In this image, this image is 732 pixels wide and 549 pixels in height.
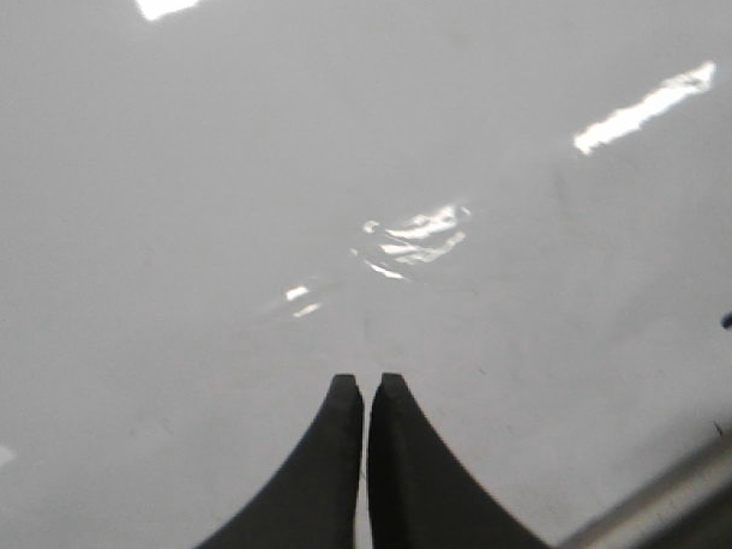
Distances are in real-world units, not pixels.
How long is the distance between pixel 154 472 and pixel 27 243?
0.374 ft

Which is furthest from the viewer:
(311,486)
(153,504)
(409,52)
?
(409,52)

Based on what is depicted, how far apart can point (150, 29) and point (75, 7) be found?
34mm

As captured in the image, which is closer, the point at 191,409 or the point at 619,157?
the point at 191,409

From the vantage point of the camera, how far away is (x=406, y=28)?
0.292 metres

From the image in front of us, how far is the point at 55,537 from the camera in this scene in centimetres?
25.5

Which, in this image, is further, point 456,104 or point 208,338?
point 456,104

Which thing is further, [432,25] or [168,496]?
[432,25]

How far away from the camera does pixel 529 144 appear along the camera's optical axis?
11.65 inches

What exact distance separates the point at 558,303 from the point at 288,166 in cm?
14.7

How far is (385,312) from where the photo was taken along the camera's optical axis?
0.280 meters

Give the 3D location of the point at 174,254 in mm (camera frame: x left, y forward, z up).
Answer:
(87, 269, 9)

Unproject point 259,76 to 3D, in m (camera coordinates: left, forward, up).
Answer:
(0.051, 0.280, 0.095)

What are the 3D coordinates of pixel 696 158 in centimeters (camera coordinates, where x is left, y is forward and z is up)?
(-17.1, 30.7, 6.0)

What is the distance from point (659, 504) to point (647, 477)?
0.041ft

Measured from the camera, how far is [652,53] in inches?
12.12

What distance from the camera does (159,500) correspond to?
0.261 m

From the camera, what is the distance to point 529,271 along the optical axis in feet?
0.954

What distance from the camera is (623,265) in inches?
11.70

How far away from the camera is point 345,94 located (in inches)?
11.23

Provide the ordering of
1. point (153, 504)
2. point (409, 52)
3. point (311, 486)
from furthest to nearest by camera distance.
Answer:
point (409, 52), point (153, 504), point (311, 486)

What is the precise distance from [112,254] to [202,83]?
0.089 m

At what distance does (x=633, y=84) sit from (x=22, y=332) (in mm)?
315
